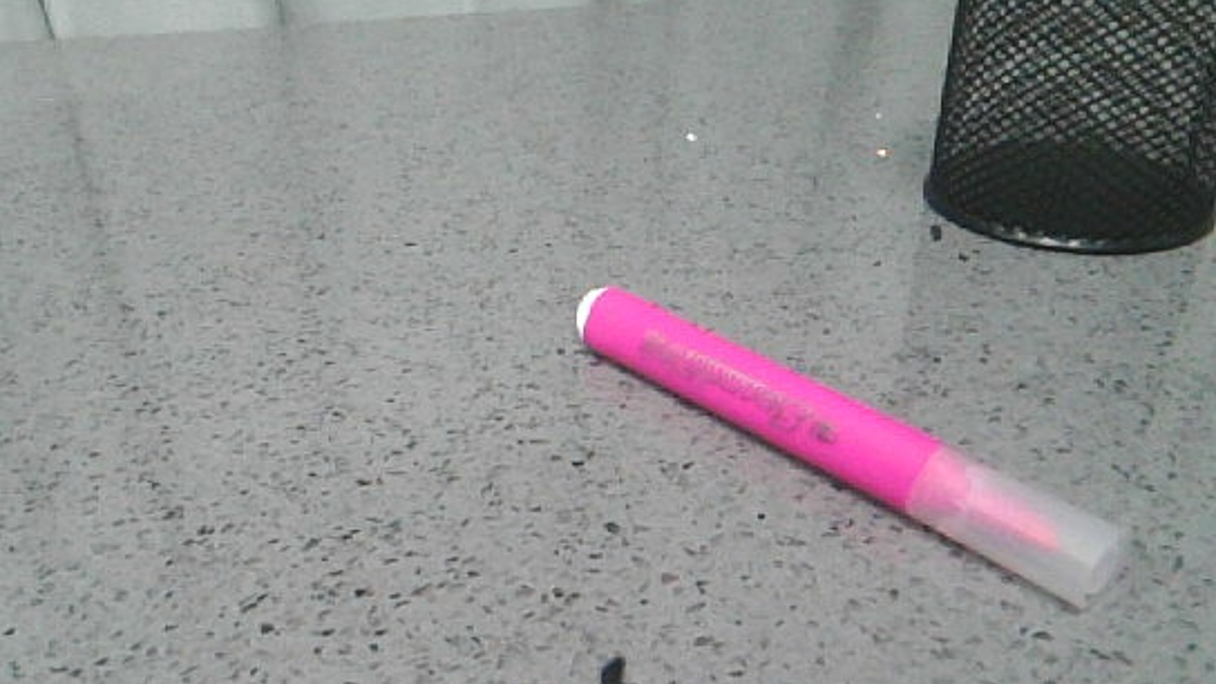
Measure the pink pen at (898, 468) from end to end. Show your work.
Actual span ≈ 12.5 cm
Endpoints: (577, 308), (1111, 575)
Span in the image = √((1111 − 577)² + (575 − 308)²) = 597 px
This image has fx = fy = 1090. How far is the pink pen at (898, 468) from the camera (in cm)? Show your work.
Depth = focal length × actual span ÷ span in the image = 1090 × 12.5 ÷ 597 = 22.8 cm
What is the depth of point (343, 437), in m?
0.23
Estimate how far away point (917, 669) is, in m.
0.17
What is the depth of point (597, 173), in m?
0.36
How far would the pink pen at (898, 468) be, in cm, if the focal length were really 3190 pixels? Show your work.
Depth = focal length × actual span ÷ span in the image = 3190 × 12.5 ÷ 597 = 66.8 cm
